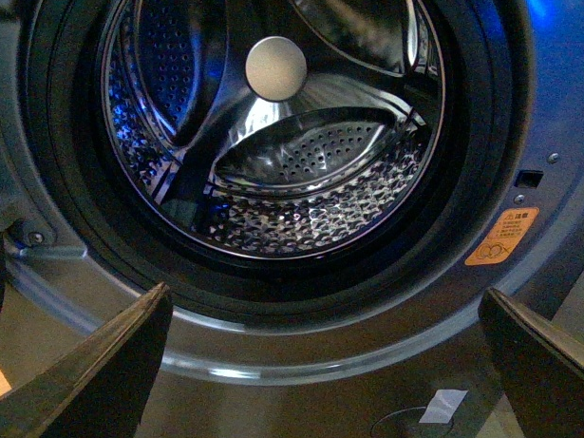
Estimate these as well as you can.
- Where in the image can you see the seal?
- (478, 137)
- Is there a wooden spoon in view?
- no
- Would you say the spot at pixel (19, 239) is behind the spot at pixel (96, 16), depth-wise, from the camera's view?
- yes
